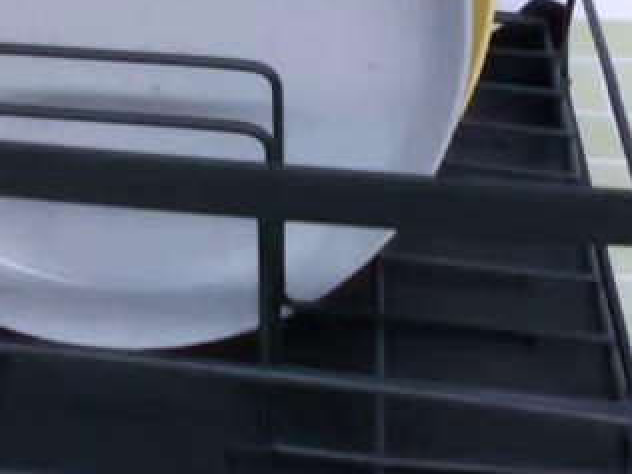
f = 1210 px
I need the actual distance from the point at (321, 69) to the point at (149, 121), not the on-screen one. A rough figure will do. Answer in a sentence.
The distance is about 5 cm.
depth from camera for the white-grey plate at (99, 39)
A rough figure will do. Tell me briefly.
33 cm, roughly.
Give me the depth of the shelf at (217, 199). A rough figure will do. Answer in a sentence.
Its depth is about 23 cm.
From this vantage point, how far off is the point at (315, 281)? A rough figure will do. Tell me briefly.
About 35 cm from the camera.
